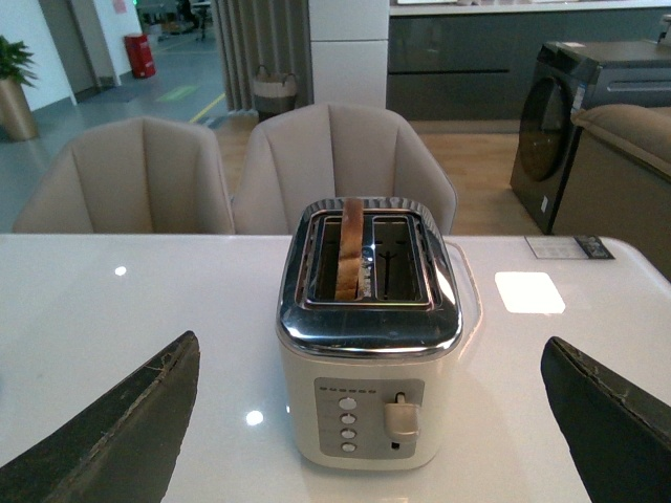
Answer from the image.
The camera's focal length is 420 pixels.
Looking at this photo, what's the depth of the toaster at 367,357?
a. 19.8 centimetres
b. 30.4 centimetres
b
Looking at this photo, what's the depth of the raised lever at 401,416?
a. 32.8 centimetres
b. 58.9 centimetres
a
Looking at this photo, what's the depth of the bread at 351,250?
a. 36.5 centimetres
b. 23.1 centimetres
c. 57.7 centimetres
a
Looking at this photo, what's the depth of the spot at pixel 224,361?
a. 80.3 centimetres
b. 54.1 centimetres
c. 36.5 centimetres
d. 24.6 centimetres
b
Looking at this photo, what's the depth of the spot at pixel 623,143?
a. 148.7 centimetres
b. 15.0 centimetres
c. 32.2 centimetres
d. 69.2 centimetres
a
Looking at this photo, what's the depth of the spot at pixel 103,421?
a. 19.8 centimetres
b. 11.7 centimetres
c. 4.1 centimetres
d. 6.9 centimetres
d
